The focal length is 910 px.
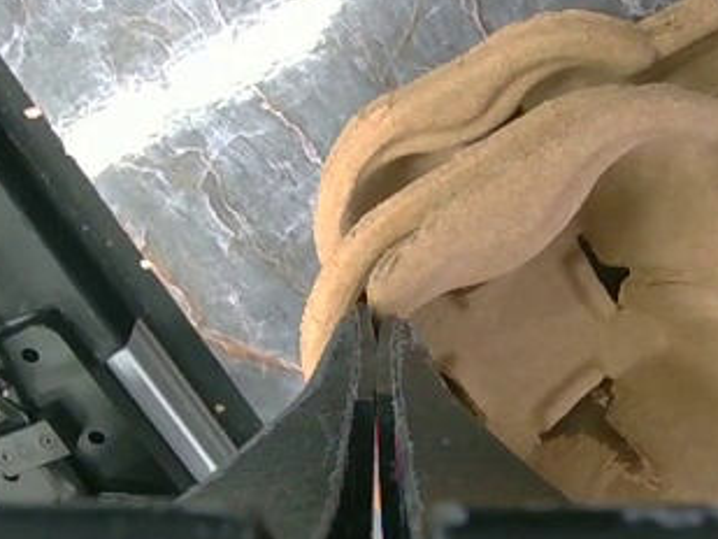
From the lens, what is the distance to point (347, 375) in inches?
4.61

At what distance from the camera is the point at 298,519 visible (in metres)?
0.075

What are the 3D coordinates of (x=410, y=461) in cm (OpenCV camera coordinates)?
(0.5, 1.9, 8.9)

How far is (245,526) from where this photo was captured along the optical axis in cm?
3.7

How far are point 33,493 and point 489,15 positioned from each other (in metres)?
0.246

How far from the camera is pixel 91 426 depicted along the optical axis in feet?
1.125

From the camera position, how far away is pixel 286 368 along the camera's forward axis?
1.096 feet

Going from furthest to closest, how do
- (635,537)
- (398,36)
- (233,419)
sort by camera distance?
(233,419)
(398,36)
(635,537)

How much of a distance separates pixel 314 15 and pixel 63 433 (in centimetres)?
18.3

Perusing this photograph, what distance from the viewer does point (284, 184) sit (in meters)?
0.300

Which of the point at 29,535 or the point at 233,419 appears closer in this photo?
the point at 29,535

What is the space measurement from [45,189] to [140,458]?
0.350 feet

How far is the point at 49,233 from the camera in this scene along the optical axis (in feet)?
1.041

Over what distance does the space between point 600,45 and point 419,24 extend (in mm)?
77

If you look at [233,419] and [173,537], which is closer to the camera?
[173,537]

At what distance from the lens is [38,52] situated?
0.929 feet

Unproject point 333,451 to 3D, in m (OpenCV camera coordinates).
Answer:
(-0.002, 0.018, 0.092)

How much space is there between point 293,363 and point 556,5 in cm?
15.5

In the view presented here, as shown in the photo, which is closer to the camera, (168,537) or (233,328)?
(168,537)

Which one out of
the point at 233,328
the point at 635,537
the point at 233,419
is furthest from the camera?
the point at 233,419

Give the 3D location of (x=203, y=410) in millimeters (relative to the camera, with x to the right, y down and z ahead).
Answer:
(-59, 53, 353)

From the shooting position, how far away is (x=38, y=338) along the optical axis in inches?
12.86
